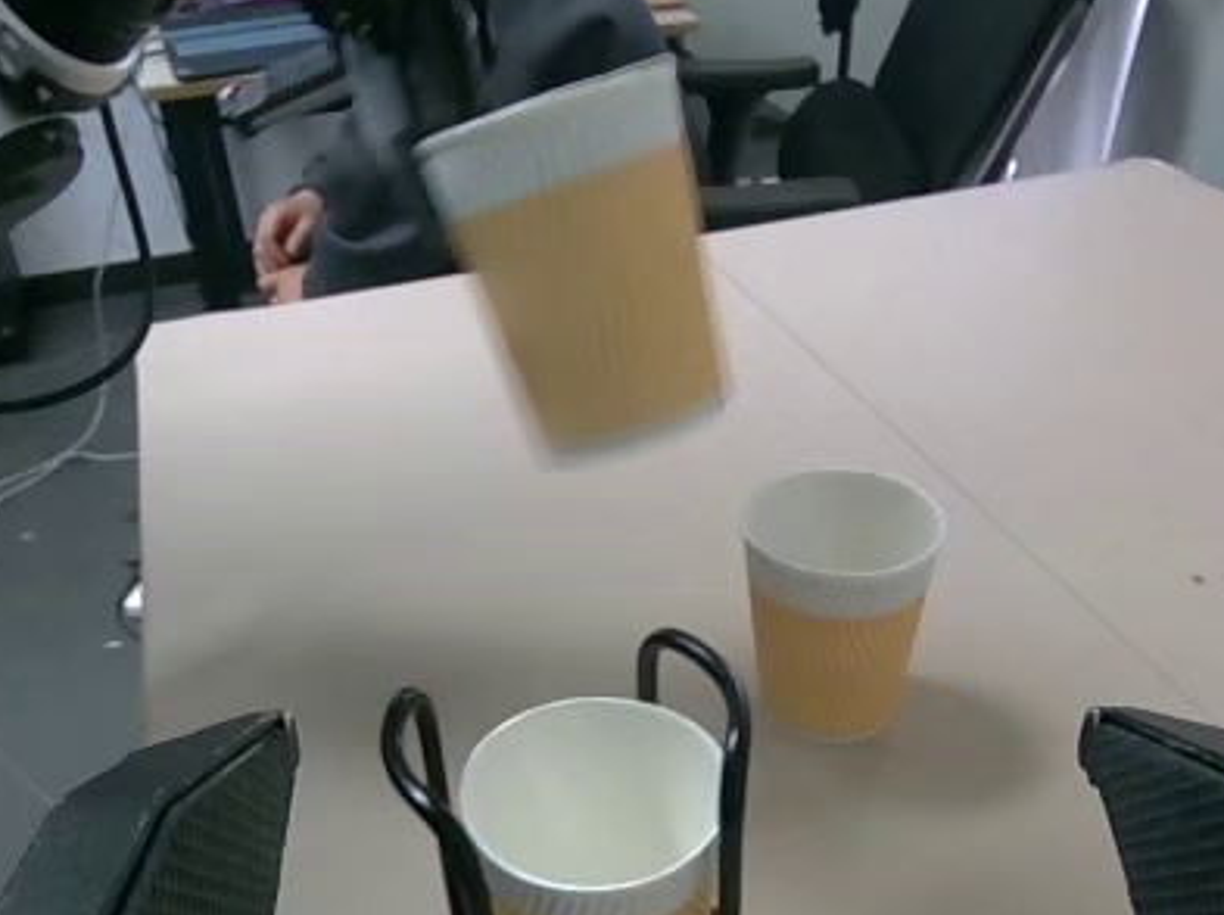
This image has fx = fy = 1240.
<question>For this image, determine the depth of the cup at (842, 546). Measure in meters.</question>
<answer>About 0.46 m</answer>
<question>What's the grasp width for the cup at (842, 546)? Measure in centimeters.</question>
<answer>About 6 cm</answer>
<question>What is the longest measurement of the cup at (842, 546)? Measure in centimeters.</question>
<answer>About 10 cm</answer>
